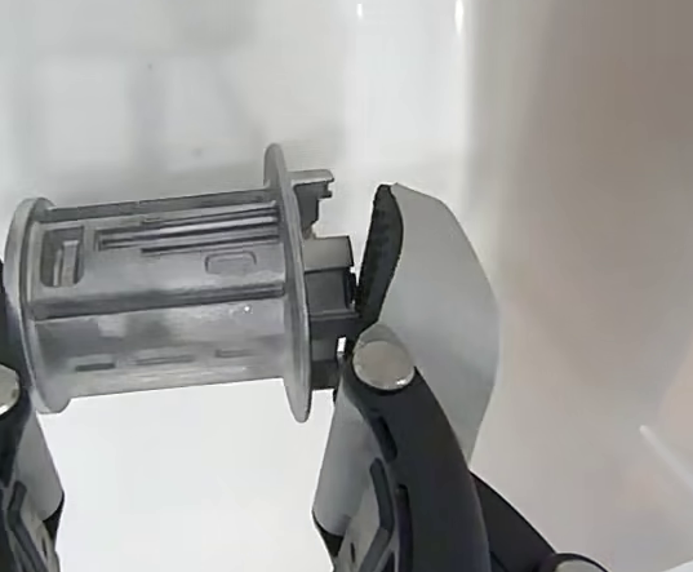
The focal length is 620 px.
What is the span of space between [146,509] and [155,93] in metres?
0.157

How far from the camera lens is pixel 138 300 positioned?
102mm

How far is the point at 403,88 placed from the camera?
15.1 centimetres

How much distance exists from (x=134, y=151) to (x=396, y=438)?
0.091 m

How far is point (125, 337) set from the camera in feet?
0.340

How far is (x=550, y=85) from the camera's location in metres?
0.166

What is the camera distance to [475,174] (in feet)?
0.581

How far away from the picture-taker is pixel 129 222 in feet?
0.352

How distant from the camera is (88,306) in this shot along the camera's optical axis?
0.329 ft

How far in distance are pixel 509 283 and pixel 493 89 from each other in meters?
0.070

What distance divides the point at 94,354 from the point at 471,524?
2.58 inches

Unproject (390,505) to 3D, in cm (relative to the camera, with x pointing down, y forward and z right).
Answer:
(2.7, 8.1, 0.4)

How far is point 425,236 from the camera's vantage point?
0.110m

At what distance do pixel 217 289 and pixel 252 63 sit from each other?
0.190 ft

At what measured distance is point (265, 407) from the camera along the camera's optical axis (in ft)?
0.689

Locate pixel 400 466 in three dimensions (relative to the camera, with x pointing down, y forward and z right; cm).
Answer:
(2.3, 8.2, 0.6)

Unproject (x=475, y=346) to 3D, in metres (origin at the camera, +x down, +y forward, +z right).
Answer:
(0.010, 0.104, 0.019)
